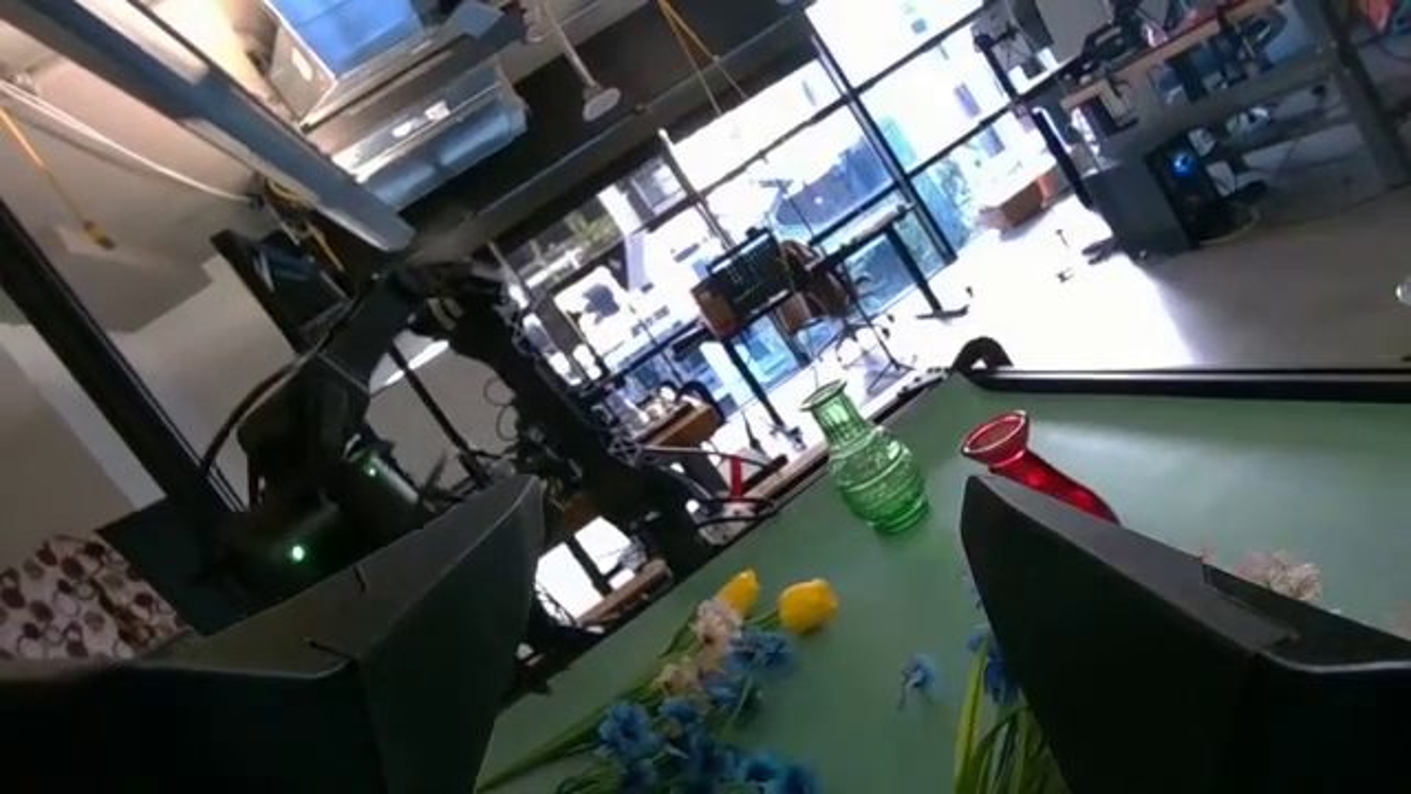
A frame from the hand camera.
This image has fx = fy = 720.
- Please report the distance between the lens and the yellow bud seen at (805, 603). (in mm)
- Close to 548 mm.
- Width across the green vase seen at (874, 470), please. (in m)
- I'd put it at 0.064 m.
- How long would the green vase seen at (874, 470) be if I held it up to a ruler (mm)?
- around 137 mm
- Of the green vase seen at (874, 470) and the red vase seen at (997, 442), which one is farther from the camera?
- The green vase lies farther out.
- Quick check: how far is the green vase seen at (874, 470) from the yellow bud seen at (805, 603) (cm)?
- 12.9 cm or so.
